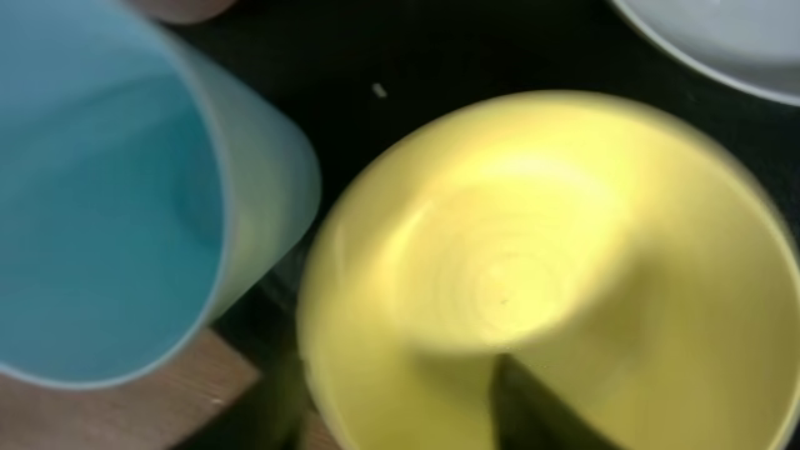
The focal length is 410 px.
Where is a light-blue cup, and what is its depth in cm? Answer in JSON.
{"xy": [140, 100], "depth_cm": 11.2}
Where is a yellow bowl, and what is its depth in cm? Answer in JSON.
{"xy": [556, 235], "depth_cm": 13.9}
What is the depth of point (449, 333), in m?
0.147
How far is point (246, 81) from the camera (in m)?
0.155
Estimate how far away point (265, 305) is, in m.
0.162
